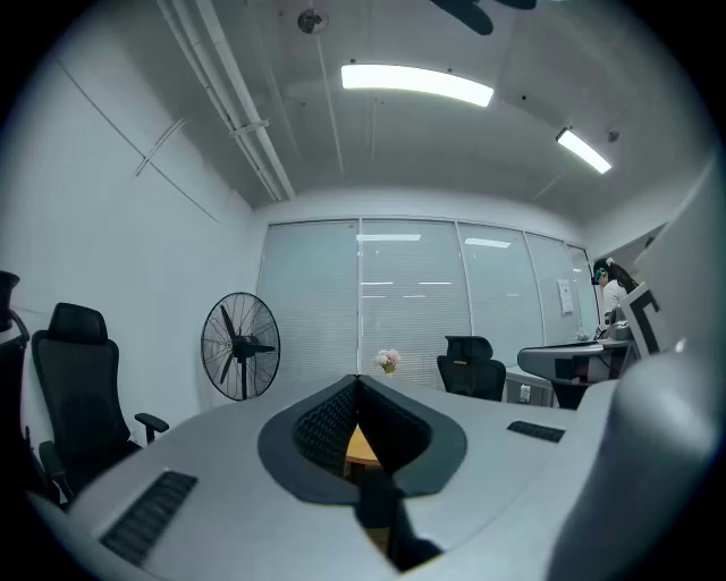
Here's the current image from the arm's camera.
Q1. Is the surface at (234, 170) less than 1 meter out from the lens? (yes/no)
A1. No

Q2. Who's closer to the camera, the surface at (403, 257) or the surface at (441, 162)?
A2. The surface at (403, 257)

Q3. What's the distance from my viewpoint to the surface at (289, 165)? (in m)
A3. 2.11 meters

Q4. The surface at (498, 268) from the surface at (403, 257), distance? (in m)
A4. 1.17 meters

Q5. Say how far the surface at (441, 162) is from the surface at (234, 170). (in m)
A5. 2.80 meters

Q6. How far away from the viewer does the surface at (339, 280) sit? (in m)
A6. 1.69 meters

Q7. Give me the range from the camera to the surface at (244, 176). (in m)
A7. 1.68 meters

Q8. How far is the surface at (498, 268) from where the picture was taken? (in m)
A8. 1.69 meters

